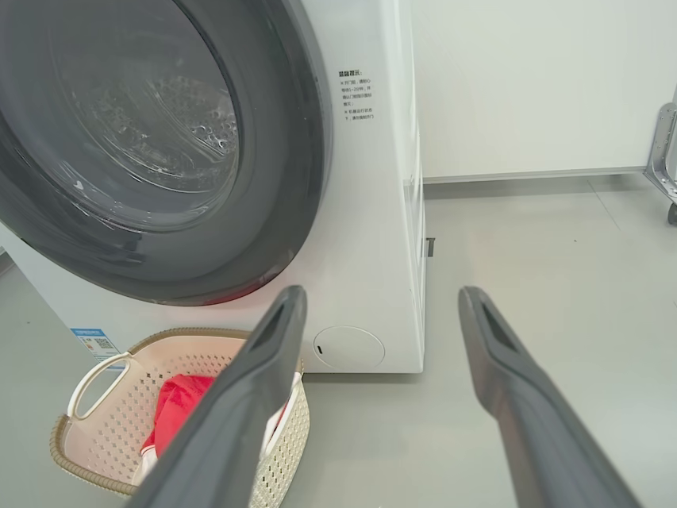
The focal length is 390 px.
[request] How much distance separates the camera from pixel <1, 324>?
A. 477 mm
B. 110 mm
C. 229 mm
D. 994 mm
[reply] D.
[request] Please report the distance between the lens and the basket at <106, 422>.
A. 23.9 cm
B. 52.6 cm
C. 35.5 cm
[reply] B.
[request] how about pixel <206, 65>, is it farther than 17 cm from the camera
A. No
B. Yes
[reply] B.
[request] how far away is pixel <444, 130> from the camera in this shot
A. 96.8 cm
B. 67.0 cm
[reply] A.
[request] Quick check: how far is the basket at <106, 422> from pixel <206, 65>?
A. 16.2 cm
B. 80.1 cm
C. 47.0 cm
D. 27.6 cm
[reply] C.
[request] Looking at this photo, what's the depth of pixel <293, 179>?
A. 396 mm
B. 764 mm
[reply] A.
